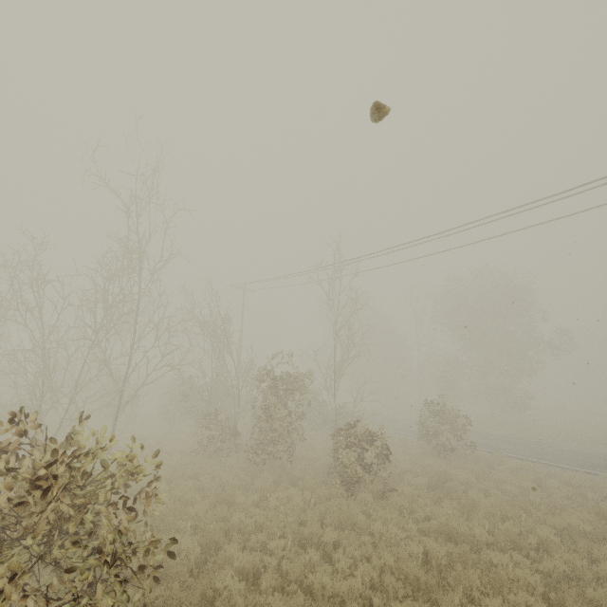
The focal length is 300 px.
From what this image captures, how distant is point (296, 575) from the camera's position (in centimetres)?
655

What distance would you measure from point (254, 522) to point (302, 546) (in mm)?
1809

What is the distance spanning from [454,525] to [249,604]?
19.7 ft

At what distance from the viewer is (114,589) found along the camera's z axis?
3.68 m

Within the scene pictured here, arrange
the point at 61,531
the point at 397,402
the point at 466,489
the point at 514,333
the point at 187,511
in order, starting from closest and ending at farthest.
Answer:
the point at 61,531, the point at 187,511, the point at 466,489, the point at 514,333, the point at 397,402

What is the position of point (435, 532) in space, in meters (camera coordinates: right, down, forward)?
(3.77, 6.53, 8.65)

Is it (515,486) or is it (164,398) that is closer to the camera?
(515,486)

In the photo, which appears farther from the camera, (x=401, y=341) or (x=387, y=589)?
(x=401, y=341)

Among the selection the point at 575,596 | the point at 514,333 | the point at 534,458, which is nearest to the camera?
the point at 575,596

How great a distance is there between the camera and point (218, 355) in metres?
17.1

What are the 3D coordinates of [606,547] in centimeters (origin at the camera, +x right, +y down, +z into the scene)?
(709, 571, 710)

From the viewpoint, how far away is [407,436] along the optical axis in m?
22.0

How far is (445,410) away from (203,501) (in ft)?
45.3

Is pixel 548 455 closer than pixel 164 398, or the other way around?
pixel 548 455

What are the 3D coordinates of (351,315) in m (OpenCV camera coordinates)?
(2.77, 0.69, 17.56)

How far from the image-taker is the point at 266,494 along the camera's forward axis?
34.4 feet

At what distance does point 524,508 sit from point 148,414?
978 inches

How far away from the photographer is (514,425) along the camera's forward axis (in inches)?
1121

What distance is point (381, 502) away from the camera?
1055 cm

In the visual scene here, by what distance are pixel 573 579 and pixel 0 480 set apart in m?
16.6
